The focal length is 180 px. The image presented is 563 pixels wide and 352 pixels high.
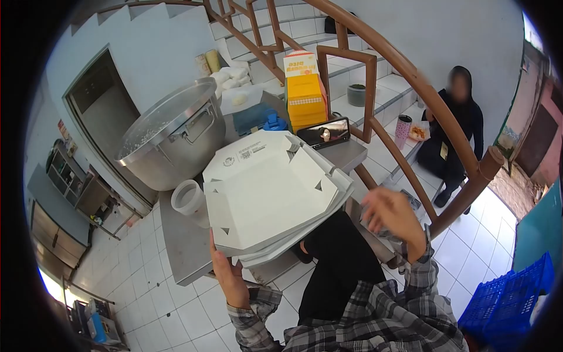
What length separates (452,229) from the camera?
955 millimetres

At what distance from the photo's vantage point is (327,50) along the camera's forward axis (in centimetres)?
48.5

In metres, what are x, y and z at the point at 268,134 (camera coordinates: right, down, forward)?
(-0.091, -0.121, 0.530)

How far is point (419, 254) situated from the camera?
24.6cm

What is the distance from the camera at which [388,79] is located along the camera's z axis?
4.036 ft

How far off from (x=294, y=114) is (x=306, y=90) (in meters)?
0.087

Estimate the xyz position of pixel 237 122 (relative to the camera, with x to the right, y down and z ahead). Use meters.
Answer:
(-0.275, -0.235, 0.748)

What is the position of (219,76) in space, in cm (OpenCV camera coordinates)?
(-56.0, -68.7, 103.8)

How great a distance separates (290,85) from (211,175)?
0.336 meters

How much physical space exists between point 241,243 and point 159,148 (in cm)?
32.7

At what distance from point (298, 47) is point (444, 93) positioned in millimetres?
982

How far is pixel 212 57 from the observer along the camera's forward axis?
3.685ft

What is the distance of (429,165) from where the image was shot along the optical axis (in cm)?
104.2

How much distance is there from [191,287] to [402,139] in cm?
183.0

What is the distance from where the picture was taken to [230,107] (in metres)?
0.903

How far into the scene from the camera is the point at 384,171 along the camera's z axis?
90.0 centimetres

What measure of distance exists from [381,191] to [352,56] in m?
0.394

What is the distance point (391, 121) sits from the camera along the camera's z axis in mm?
1088
